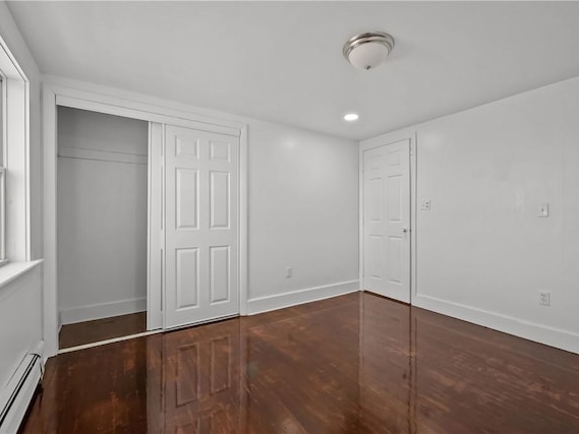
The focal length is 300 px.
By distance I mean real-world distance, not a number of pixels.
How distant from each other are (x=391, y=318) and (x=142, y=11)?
3368 millimetres

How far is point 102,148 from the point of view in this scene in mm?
3398

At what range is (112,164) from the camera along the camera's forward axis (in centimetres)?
348

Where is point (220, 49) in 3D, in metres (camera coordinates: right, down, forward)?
(-0.47, -1.14, 2.08)

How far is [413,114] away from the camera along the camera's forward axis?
3342 millimetres

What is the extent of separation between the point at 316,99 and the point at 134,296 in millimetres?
3020

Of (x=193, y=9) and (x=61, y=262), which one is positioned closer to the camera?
(x=193, y=9)

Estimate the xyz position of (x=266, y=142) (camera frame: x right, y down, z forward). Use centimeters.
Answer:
(-27, -89, 364)

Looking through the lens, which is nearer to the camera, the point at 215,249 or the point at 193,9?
the point at 193,9

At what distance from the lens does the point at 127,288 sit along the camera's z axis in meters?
3.58

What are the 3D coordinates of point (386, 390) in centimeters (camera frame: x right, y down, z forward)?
(63, 113, 194)

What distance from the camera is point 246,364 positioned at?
232 centimetres

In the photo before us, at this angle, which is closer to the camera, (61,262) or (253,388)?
(253,388)

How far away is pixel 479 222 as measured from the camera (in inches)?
122

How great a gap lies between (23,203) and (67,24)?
3.84 feet

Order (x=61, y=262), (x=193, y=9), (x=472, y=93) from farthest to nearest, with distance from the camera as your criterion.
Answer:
(x=61, y=262) > (x=472, y=93) > (x=193, y=9)

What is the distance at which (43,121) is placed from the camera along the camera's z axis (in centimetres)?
246

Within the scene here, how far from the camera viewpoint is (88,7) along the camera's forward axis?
1.71 metres

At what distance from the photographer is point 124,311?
354cm

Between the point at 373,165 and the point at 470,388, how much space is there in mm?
3007

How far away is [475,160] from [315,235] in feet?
6.72

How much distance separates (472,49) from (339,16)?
3.32 feet

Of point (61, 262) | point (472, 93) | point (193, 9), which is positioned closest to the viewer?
point (193, 9)
